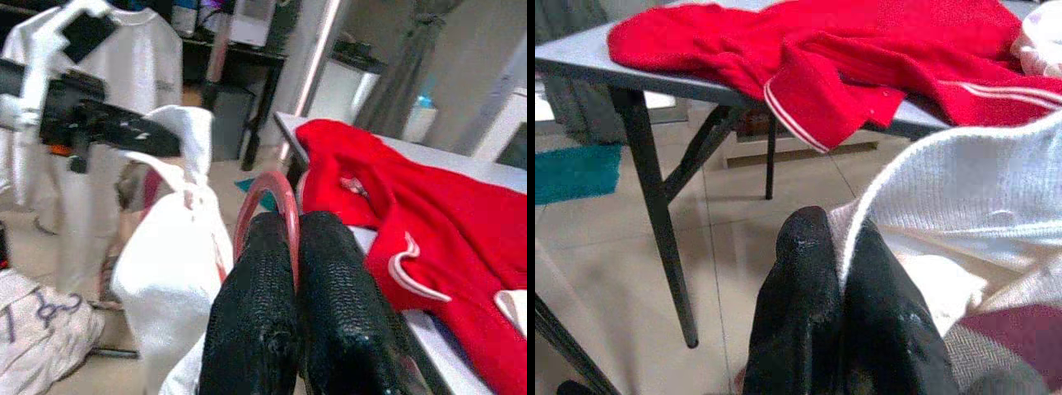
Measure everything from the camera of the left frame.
(1) What is the true 3D distance from the spot at pixel x=349, y=217 to the white T-shirt at x=124, y=58 in cm? Leave out the unit.
Solution: 51.1
(2) What is the true 3D distance from the spot at pixel x=58, y=348 to the hook at x=284, y=197 in cm? Leave out the unit.
Solution: 101.9
(3) What is the true 3D distance from the spot at pixel x=64, y=259 to the spot at pixel x=43, y=287 in cm? Leave out the unit.
Solution: 39.9
(4) What is the true 3D distance from the spot at pixel x=388, y=274 to the spot at pixel x=439, y=358 in cm? Leave out the unit.
Solution: 7.0
(5) Tell me the distance from the camera to the white T-shirt at x=124, y=58. Measure in cm. Leave out the unit.
Solution: 61.7
